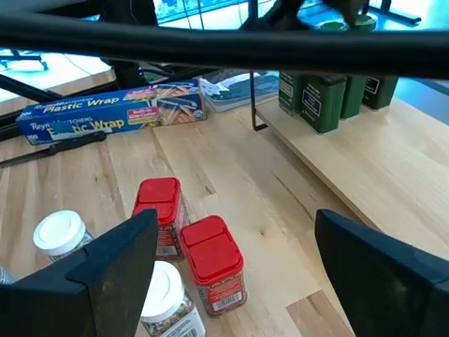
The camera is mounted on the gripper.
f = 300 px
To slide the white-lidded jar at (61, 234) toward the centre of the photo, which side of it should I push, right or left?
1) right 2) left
2) left
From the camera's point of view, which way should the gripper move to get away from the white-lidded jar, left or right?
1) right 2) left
1) right
